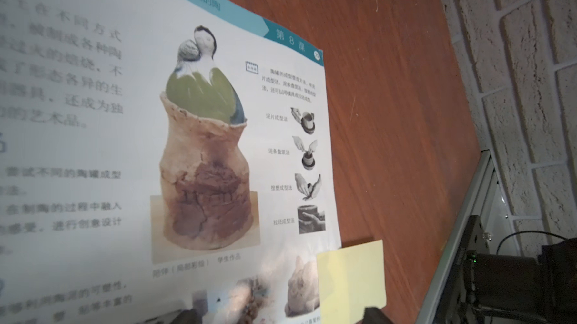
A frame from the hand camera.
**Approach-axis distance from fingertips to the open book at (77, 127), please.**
17 millimeters

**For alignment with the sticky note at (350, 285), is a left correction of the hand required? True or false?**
false

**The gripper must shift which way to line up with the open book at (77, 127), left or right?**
left

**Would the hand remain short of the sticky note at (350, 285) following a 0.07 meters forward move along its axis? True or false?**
false

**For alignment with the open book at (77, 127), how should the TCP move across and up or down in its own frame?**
left by 75 millimeters and up by 71 millimeters

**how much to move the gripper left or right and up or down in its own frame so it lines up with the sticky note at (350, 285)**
right by 48 millimeters and down by 40 millimeters

